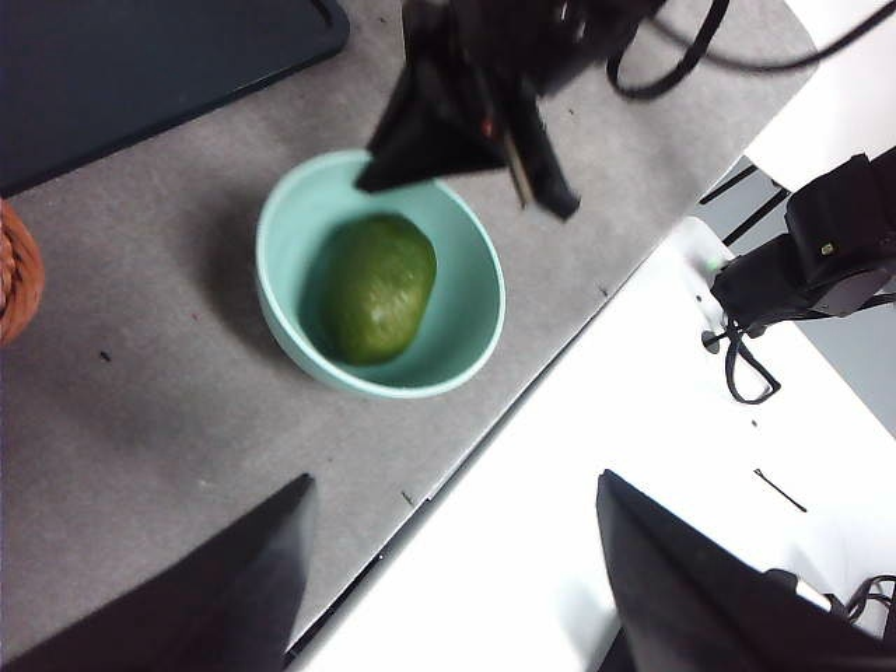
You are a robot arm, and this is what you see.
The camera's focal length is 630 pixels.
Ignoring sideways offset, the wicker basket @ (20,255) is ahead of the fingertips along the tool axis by 12.0cm.
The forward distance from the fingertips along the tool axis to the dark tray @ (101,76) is 24.9cm.
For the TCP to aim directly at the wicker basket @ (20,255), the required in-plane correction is 15.8cm left and 1.8cm up.
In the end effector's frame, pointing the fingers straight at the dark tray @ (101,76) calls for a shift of 18.5cm left and 8.2cm up.
